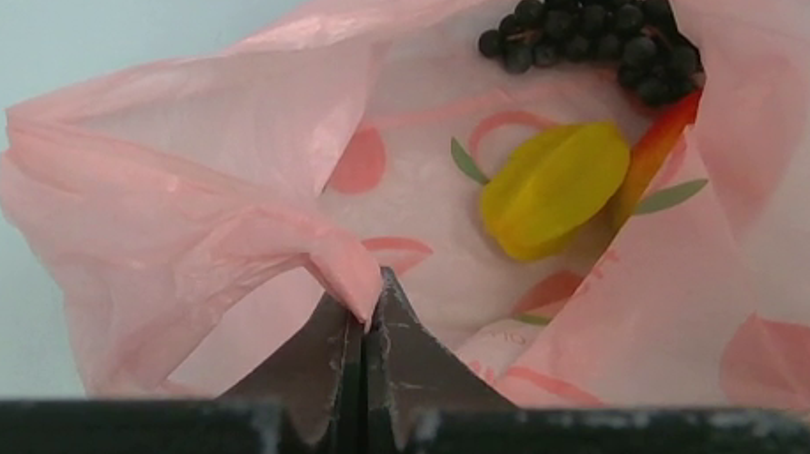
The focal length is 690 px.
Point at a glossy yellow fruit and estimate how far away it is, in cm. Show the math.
Position in the image: (565, 174)
Opposite edges: (499, 241), (611, 124)
Size in the image = sqrt((611 - 499)^2 + (241 - 124)^2) = 162 px
Physical size: about 9.2 cm
Depth = focal length * physical size / size in the image = 690 * 9.2 / 162 = 39.2 cm
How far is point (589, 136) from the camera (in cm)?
37.3
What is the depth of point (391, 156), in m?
0.413
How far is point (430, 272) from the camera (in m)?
0.388
